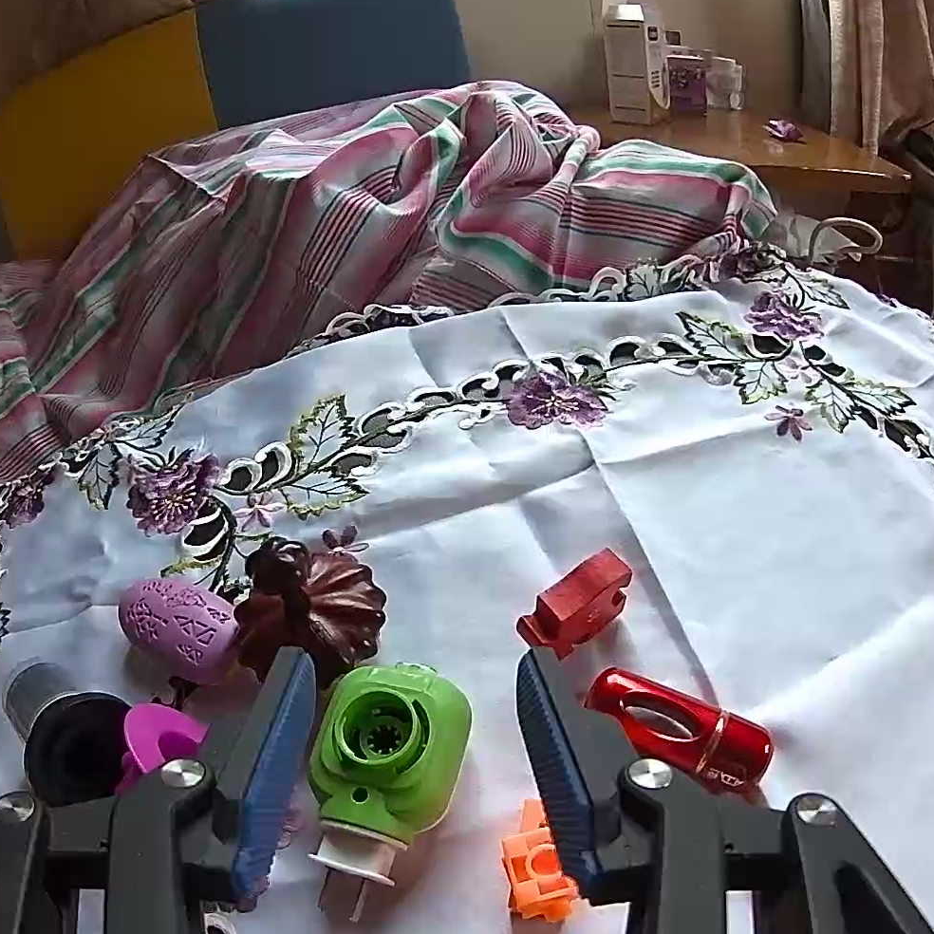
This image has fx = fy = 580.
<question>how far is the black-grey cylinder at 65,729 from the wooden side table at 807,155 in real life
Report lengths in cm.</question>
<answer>109.3 centimetres or so.</answer>
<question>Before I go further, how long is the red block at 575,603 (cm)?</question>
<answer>Maybe 5.1 centimetres.</answer>
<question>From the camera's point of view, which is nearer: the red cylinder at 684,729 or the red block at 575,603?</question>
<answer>The red cylinder, by the look of it.</answer>
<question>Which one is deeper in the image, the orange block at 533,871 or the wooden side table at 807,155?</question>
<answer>The wooden side table is further.</answer>
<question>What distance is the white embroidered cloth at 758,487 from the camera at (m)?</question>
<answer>I'd estimate 0.268 metres.</answer>
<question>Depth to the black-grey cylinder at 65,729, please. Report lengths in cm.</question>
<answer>18.9 centimetres from the camera.</answer>
